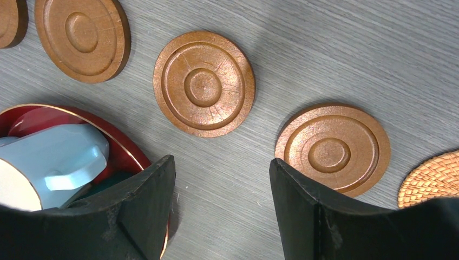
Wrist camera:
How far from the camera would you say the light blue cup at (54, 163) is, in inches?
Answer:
8.7 inches
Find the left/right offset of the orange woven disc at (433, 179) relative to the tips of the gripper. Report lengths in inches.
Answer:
right: 8.1 inches
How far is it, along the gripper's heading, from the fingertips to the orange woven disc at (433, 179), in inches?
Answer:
1.1 inches
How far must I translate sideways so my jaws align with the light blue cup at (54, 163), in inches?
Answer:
left: 6.3 inches
